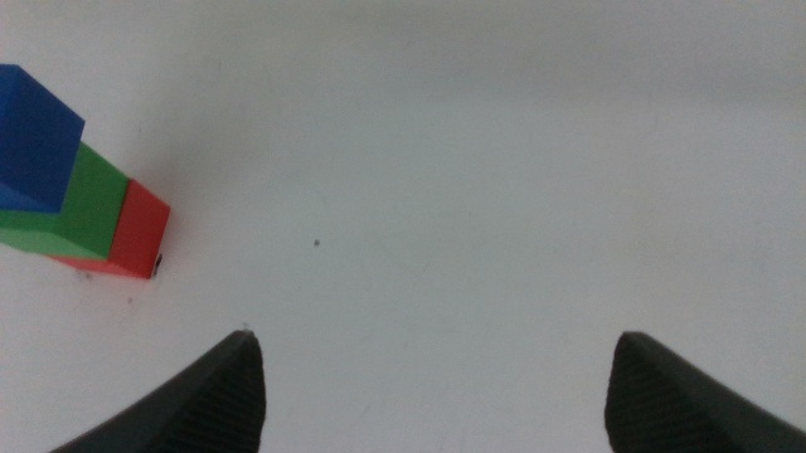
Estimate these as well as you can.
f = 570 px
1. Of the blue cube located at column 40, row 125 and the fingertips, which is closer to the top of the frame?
The blue cube located at column 40, row 125 is closer to the top edge than the fingertips.
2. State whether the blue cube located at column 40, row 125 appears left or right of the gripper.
Confirmed: left.
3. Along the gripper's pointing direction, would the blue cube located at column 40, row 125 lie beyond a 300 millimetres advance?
No.
